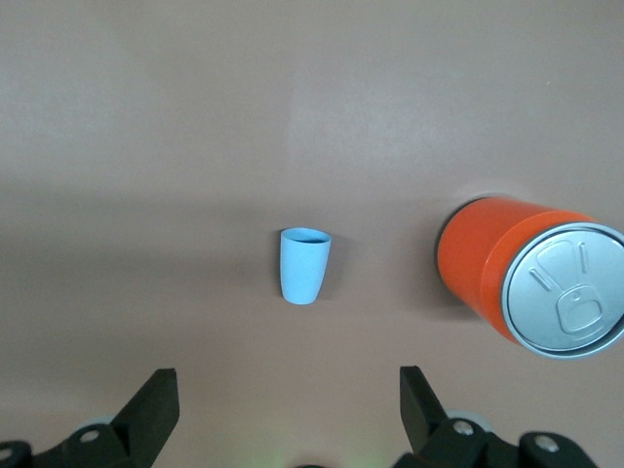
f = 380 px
Input: Picture this frame reflected across its horizontal center line. On which side of the orange cylinder at [482, 239], right or left, does the cup land?
Output: left
Input: To get the orange cylinder at [482, 239] centred in the shot as soon as possible, should the camera turn right or left?
Output: right
